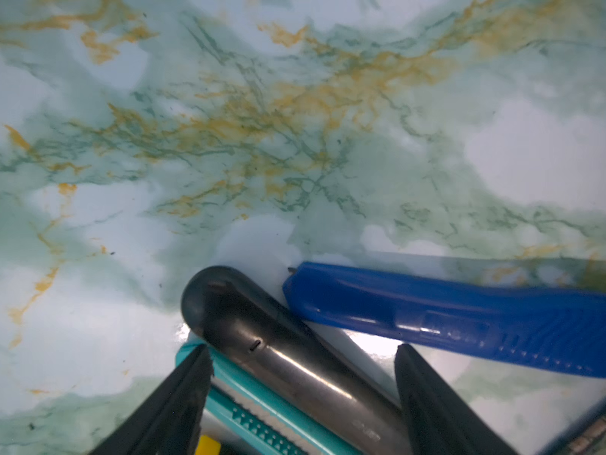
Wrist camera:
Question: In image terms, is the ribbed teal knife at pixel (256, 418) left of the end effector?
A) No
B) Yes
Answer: B

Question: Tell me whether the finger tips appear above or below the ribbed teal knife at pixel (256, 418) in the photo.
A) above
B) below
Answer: A

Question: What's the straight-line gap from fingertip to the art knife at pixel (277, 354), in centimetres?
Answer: 0.8 centimetres

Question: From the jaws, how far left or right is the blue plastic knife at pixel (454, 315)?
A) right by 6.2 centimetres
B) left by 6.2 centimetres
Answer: A

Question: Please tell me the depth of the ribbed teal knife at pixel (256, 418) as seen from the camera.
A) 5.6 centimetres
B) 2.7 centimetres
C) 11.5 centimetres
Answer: C

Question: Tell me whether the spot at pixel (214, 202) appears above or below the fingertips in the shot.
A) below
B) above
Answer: B

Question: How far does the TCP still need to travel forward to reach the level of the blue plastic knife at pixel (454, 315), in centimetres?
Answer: 1.1 centimetres

